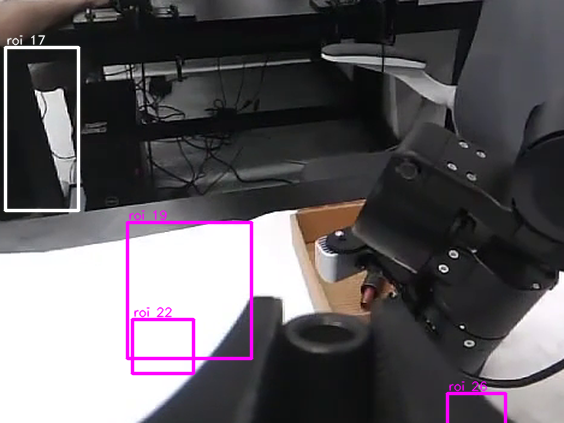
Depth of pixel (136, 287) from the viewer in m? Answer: Around 0.57 meters.
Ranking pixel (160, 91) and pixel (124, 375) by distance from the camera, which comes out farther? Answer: That's pixel (160, 91).
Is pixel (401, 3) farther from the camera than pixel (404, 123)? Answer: No
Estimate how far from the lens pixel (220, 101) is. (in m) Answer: 2.53 meters.
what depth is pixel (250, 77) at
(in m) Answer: Roughly 2.64 meters from the viewpoint.
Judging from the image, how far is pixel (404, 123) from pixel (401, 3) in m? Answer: That's roughly 0.79 meters.
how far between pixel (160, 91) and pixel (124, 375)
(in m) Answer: Estimated: 2.40 meters.
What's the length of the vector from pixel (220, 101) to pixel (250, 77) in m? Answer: It comes to 0.21 meters.
